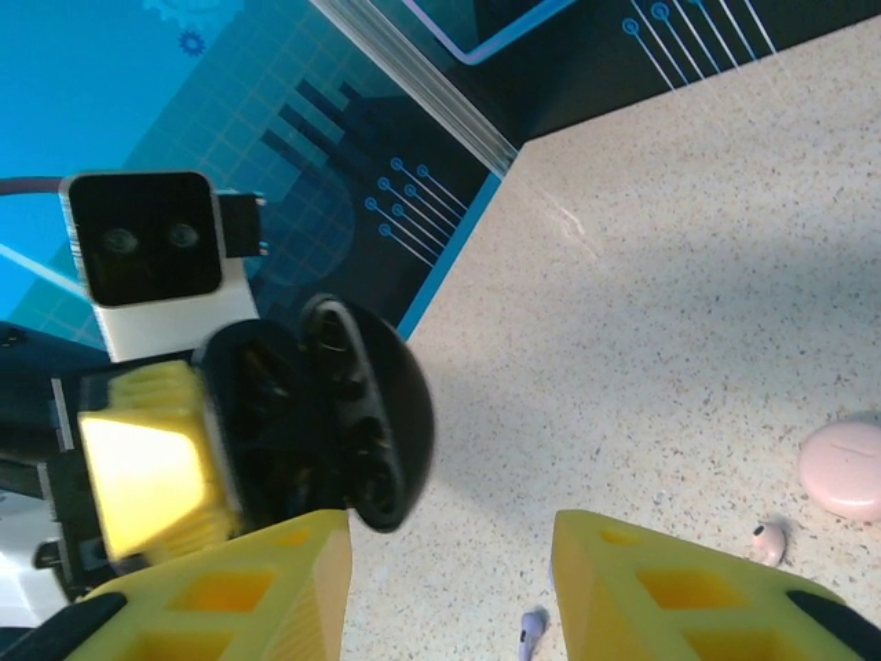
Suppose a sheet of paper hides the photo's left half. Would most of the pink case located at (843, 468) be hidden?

no

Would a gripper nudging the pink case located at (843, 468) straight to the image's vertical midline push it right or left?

left

